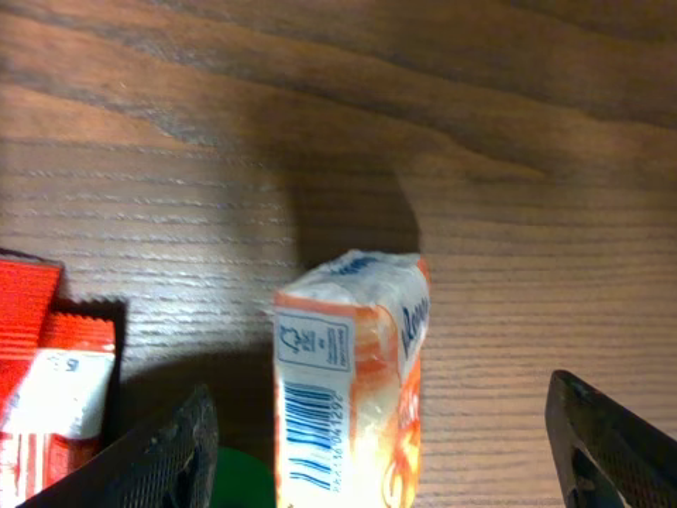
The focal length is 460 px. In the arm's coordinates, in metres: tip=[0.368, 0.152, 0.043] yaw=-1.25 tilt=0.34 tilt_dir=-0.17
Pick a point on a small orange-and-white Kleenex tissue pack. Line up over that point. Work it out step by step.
Small orange-and-white Kleenex tissue pack: pixel (351, 311)
Spot straight below the gripper: (369, 419)
Gap right in the image: about -0.004 m
Gap up in the image: about 0.025 m
Image right, in the arm's axes = (cos(yaw), sin(yaw)) = (cos(-1.25), sin(-1.25)) = (0.315, -0.949)
Image up, in the arm's axes = (-sin(yaw), cos(yaw)) = (0.949, 0.315)
Move = gap right * image right + gap up * image up = -0.004 * (0.315, -0.949) + 0.025 * (0.949, 0.315) = (0.022, 0.012) m
New position = tip + move = (0.368, 0.152) + (0.022, 0.012) = (0.390, 0.164) m
Length of the move = sqrt(0.022^2 + 0.012^2) = 0.025 m
Already lined up (within 0.02 m)? 0.025 >= 0.02, so no
